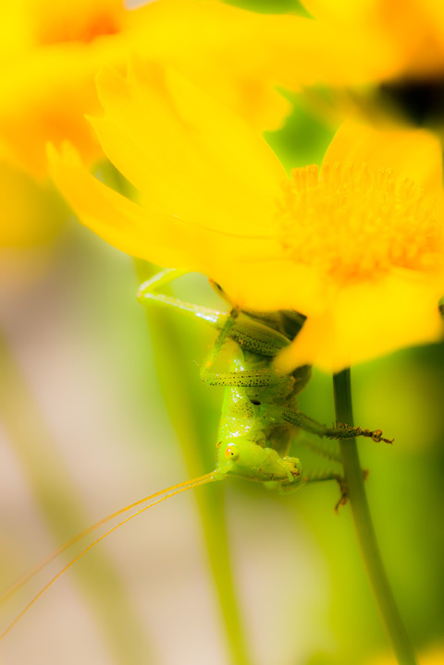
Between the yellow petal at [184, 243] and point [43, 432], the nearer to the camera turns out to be the yellow petal at [184, 243].
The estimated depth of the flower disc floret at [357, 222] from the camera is 8 cm.
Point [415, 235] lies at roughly 8 cm from the camera.
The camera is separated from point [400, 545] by 10 cm.
